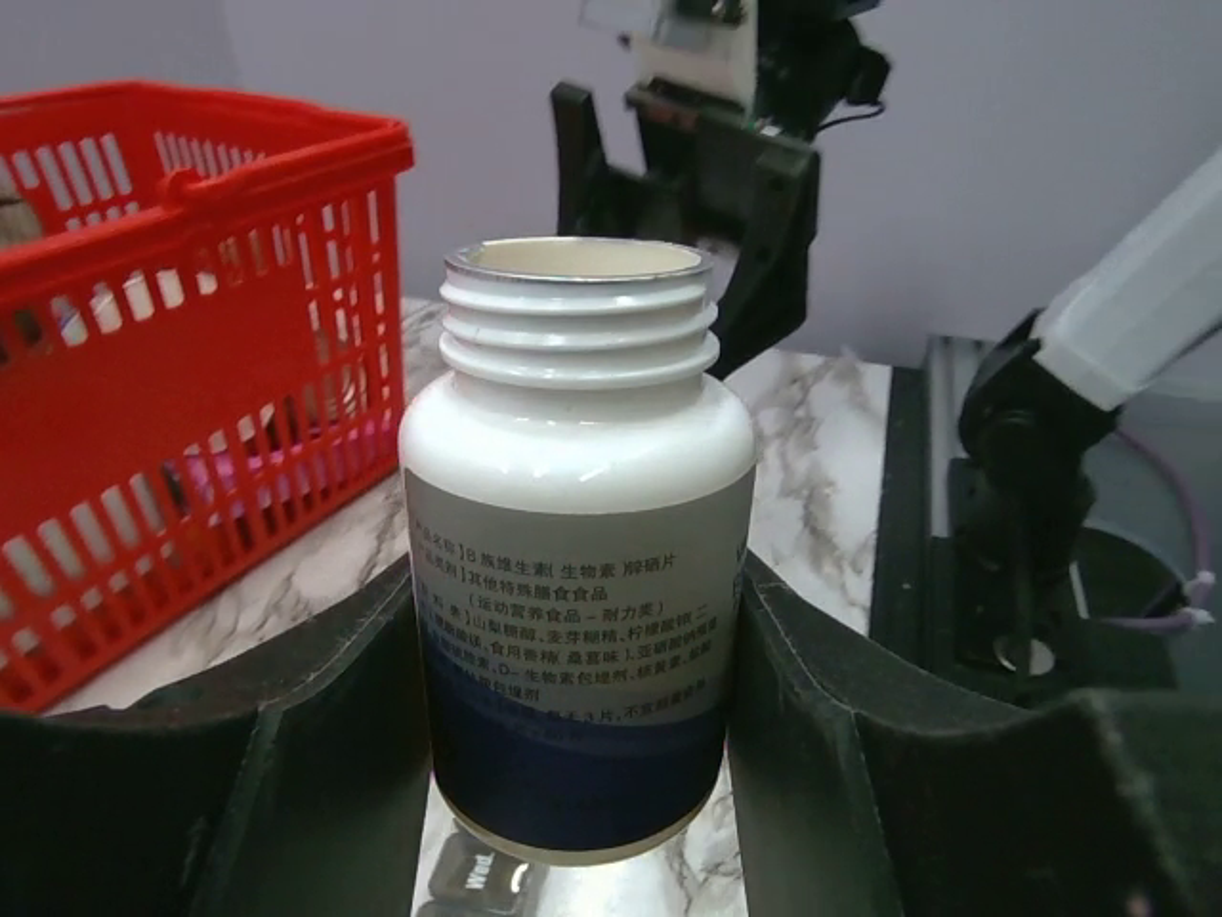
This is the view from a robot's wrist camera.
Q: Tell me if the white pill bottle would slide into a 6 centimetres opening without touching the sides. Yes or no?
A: yes
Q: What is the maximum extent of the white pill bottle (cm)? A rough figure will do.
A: approximately 9 centimetres
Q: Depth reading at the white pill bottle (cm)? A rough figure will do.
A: approximately 9 centimetres
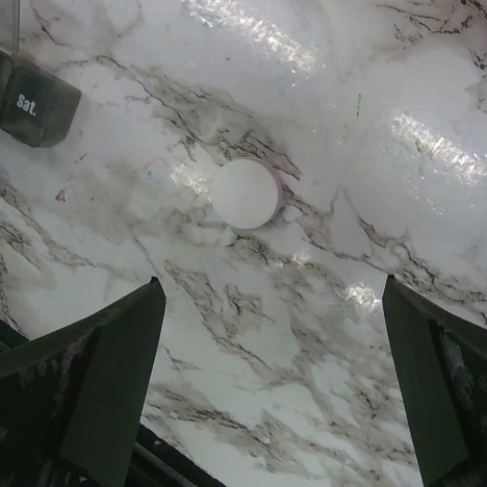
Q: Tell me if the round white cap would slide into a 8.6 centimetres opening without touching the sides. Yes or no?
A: yes
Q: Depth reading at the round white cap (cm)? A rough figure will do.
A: approximately 22 centimetres
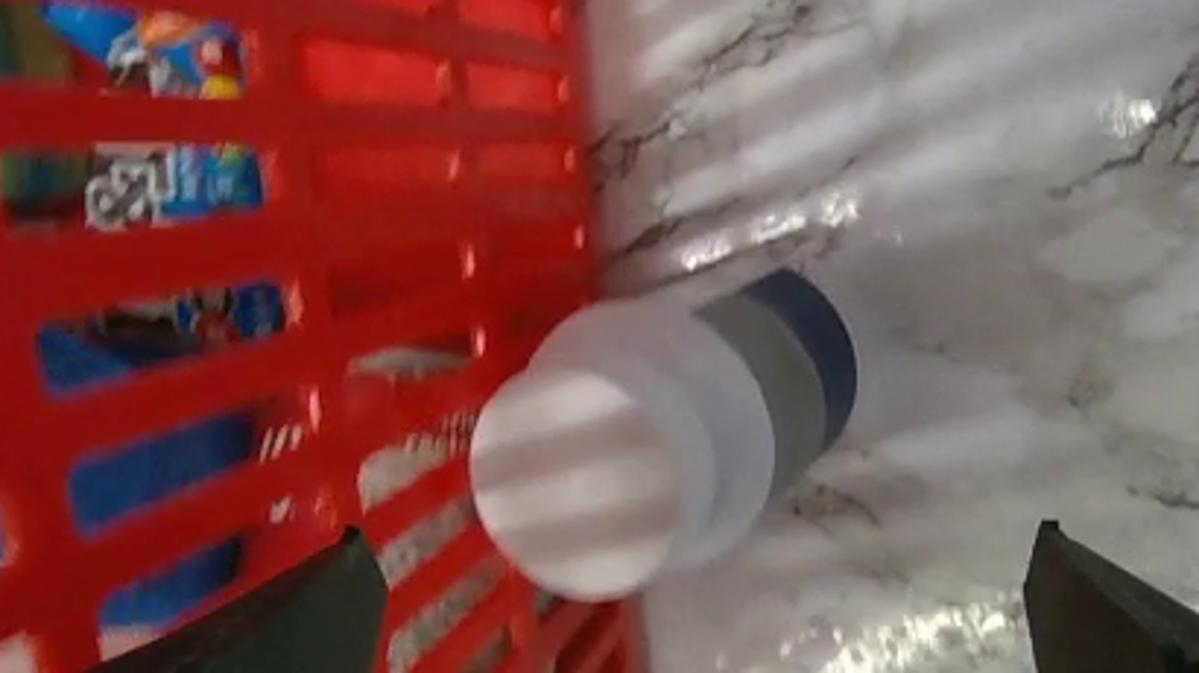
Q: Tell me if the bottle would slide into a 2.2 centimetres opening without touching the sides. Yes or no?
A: no
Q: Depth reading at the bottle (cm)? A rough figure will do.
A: approximately 18 centimetres
